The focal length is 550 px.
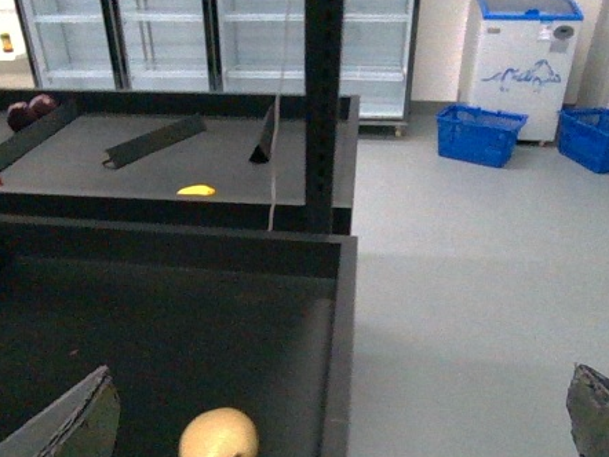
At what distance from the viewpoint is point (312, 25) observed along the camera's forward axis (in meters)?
0.73

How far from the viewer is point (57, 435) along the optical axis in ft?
0.25

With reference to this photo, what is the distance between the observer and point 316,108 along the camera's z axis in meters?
0.79

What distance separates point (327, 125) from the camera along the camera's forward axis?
80.8 centimetres

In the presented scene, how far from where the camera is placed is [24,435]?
75mm
